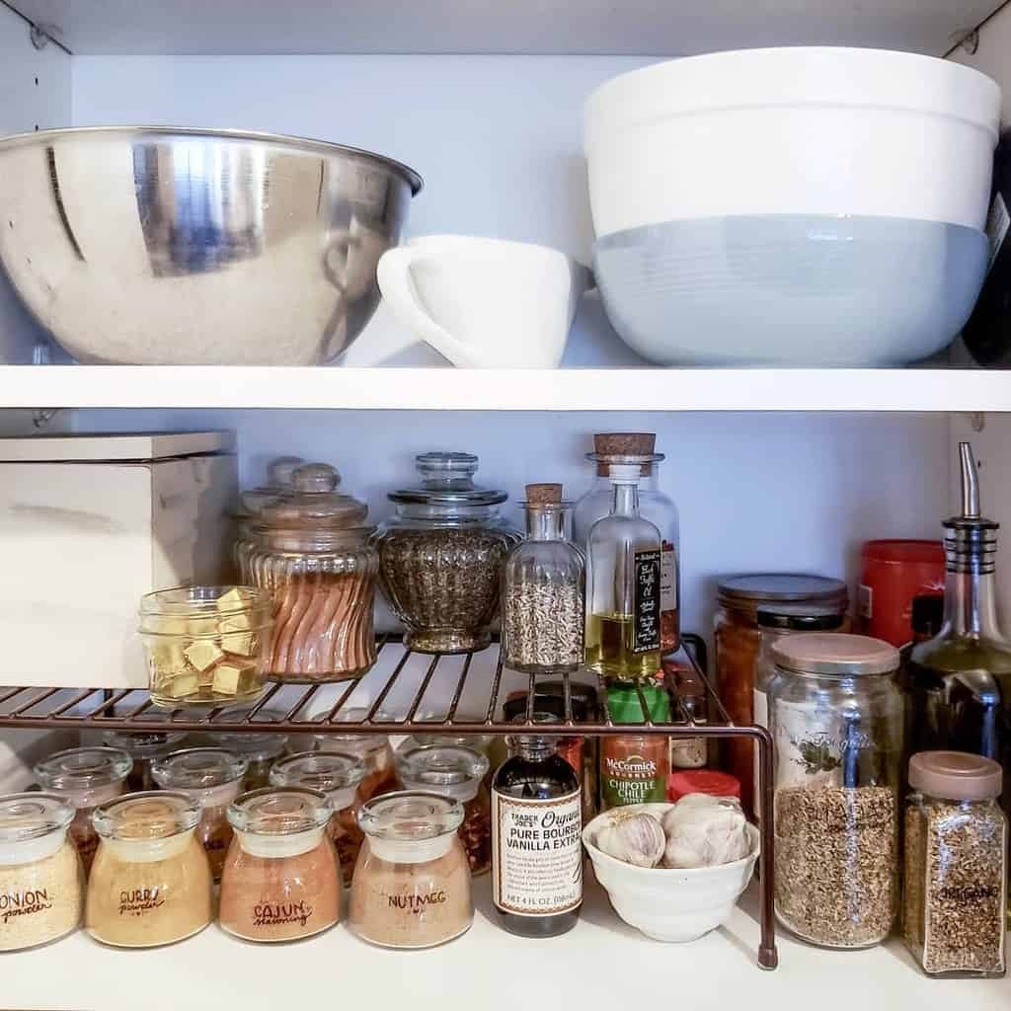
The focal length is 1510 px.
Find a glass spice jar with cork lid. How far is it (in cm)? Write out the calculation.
Position in the image: (543, 589)
Edge pixels: (541, 672), (547, 485)
Apparent span = sqrt((547 - 541)^2 + (672 - 485)^2) = 187 px
Actual span: about 12.5 cm
Depth = focal length * actual span / apparent span = 1510 * 12.5 / 187 = 100.9 cm
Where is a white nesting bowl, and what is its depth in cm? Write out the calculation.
Position in the image: (669, 887)
Edge pixels: (590, 858), (734, 904)
Apparent span = sqrt((734 - 590)^2 + (904 - 858)^2) = 151 px
Actual span: about 9.2 cm
Depth = focal length * actual span / apparent span = 1510 * 9.2 / 151 = 92.0 cm
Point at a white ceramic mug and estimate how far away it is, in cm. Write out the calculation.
Position in the image: (485, 298)
Edge pixels: (379, 278), (574, 317)
Apparent span = sqrt((574 - 379)^2 + (317 - 278)^2) = 199 px
Actual span: about 12.0 cm
Depth = focal length * actual span / apparent span = 1510 * 12.0 / 199 = 91.1 cm
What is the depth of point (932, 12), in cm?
102.4
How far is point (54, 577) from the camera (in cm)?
99.3
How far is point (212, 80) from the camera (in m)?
1.12
